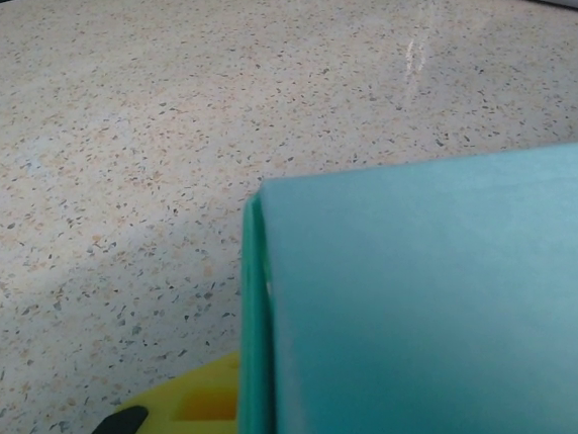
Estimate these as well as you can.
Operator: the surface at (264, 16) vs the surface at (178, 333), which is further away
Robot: The surface at (264, 16)
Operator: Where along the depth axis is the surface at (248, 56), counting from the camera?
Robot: 11.1in
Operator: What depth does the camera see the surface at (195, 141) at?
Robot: 8.7in
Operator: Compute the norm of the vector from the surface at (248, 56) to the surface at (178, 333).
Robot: 8.3in
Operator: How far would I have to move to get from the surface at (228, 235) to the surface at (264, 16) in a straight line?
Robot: 9.1in
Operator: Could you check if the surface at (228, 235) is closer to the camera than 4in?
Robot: No
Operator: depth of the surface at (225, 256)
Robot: 6.6in
